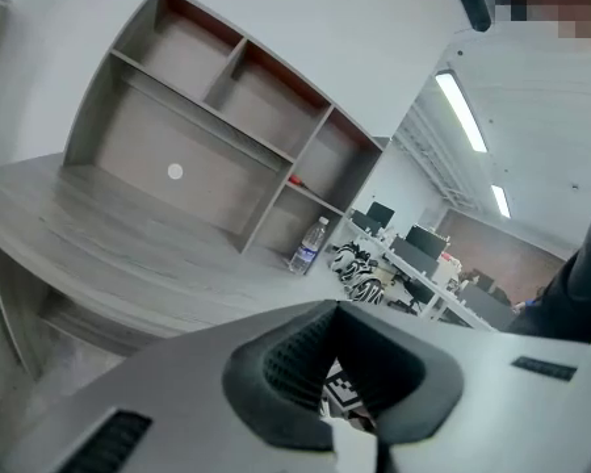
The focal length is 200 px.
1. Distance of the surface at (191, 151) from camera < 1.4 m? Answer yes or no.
yes
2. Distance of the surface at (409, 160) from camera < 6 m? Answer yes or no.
yes
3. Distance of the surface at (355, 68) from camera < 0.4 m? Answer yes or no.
no
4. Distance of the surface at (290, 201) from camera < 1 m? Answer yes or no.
yes
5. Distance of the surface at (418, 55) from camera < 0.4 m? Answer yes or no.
no
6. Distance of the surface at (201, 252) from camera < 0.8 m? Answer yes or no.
yes
